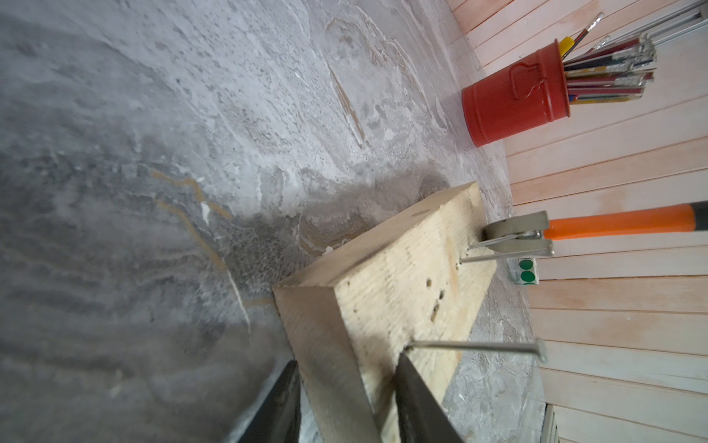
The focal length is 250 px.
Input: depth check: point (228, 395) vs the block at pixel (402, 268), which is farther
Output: The block at pixel (402, 268)
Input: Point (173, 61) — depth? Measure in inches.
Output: Roughly 3.6 in
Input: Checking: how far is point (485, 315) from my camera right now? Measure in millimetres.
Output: Roughly 314 mm
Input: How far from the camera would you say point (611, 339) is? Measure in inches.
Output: Roughly 20.8 in
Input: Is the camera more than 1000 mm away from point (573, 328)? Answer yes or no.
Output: No
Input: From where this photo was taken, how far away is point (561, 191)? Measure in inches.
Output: Roughly 23.1 in
